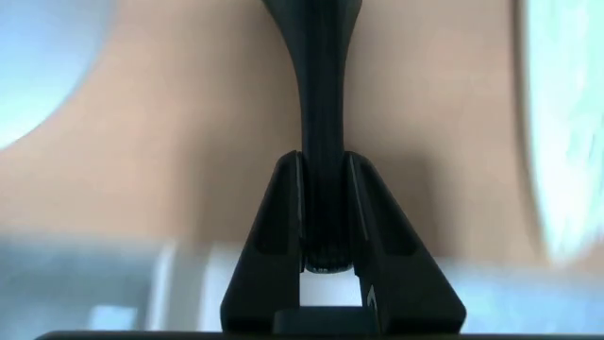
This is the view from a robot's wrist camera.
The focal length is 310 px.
### Could you work out the distance between the point at (76, 147) and the point at (85, 52)? In millimetres, please.
Straight line: 45 millimetres.

### Give me the depth of the point at (117, 75). In millimetres, please.
Close to 144 millimetres.

### How much is the distance from the point at (117, 75) to the point at (14, 81)? In millimetres, please.
The distance is about 47 millimetres.

### How far is the point at (52, 47) from where the picture was taken? In millimetres, please.
About 144 millimetres from the camera.

### What's the z-distance of the point at (85, 52) from the camera? In millimetres, please.
The depth is 147 millimetres.

### What depth does the camera see the point at (76, 147) at? In millimetres, please.
Its depth is about 145 millimetres.

